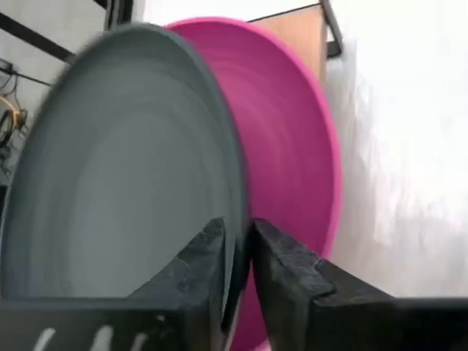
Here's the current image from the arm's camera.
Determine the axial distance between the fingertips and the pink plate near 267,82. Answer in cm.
5.9 centimetres.
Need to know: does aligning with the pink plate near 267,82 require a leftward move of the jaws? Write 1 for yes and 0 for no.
0
